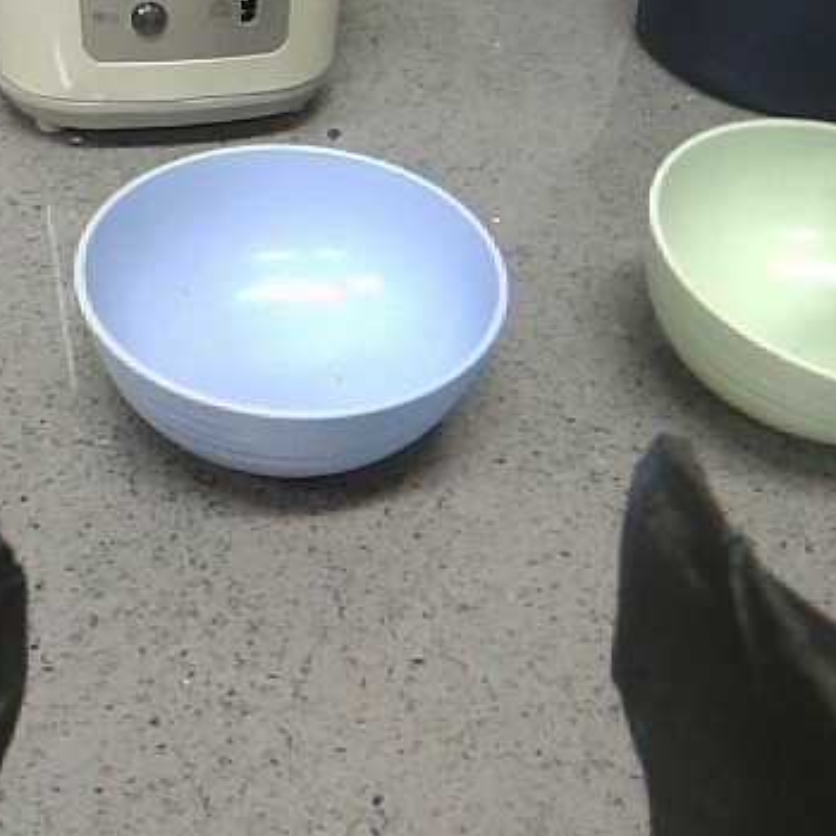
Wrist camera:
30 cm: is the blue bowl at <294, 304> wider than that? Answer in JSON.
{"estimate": false}

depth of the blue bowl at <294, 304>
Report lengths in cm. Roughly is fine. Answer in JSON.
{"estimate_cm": 41}

